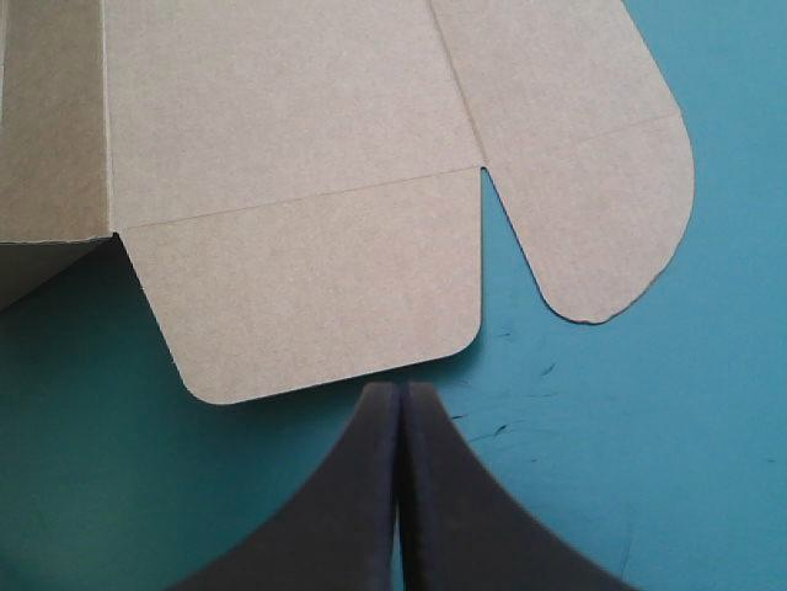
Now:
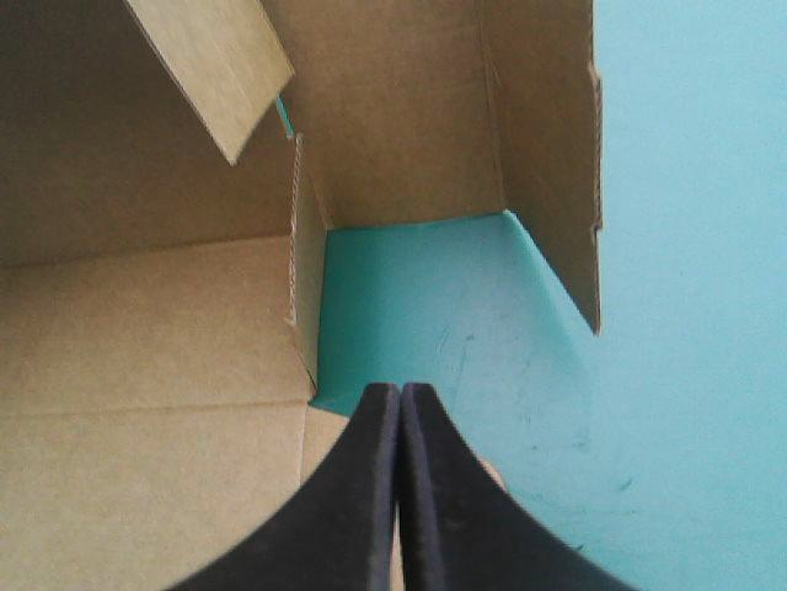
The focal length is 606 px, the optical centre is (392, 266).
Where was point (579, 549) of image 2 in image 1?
[503, 430]
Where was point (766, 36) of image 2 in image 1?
out of view
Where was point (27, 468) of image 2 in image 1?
out of view
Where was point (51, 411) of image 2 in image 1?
out of view
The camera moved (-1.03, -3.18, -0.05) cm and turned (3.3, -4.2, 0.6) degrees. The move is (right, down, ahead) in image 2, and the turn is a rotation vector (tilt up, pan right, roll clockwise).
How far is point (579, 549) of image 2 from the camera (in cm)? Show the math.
Match in image 1: (503, 430)
Lens distortion: small
Without the rotation = (503, 430) rotated by (-3.3, 4.2, -0.6) degrees = (554, 470)
Parallax in y = 470 - 549 = -79 px
Pixels from centre = 470 - 266 = 204 px
Depth = (focal length * move down - pixels from centre * move ahead) / parallax = (606 * (-3.18) - 204 * (-0.05)) / (-79) = (-1927.08 - (-10.2)) / (-79) = -1916.88 / (-79) = 24.3 cm
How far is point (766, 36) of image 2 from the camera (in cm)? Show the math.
Match in image 1: out of view, so can't triangulate
Depth ~ 33.8 cm
